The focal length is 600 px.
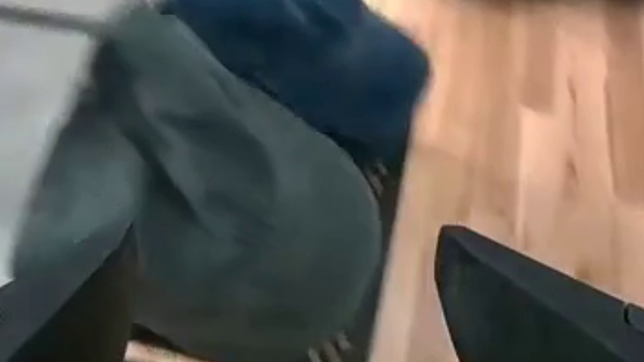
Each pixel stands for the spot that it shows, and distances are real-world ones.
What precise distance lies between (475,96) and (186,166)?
1.533ft

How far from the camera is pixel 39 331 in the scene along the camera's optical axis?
0.06 meters

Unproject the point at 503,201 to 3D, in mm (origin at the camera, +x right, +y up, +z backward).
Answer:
(184, -20, -649)

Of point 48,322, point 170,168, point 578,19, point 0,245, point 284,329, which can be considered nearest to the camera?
point 48,322

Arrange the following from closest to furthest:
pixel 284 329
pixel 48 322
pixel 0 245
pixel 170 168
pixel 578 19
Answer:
pixel 48 322, pixel 170 168, pixel 284 329, pixel 578 19, pixel 0 245

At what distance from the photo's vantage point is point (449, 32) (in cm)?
76.8

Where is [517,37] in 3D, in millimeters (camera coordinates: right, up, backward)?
(237, 177, -764)

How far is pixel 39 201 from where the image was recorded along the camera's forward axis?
0.33 metres

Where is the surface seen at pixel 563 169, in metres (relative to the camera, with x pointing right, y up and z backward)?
(0.252, 0.012, -0.668)

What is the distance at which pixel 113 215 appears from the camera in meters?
0.32

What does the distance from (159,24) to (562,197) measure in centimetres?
48.8

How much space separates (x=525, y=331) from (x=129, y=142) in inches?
11.10

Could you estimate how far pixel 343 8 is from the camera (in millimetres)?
398

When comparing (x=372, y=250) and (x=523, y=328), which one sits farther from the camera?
(x=372, y=250)

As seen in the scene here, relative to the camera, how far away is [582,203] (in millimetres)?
649

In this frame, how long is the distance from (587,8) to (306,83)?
1.810ft

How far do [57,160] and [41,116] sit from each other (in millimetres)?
1561

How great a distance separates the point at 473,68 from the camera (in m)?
0.74

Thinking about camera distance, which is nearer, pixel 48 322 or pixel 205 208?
pixel 48 322

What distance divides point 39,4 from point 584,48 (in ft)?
6.02

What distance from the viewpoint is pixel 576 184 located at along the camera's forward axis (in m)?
0.66

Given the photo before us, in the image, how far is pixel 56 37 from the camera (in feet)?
6.16
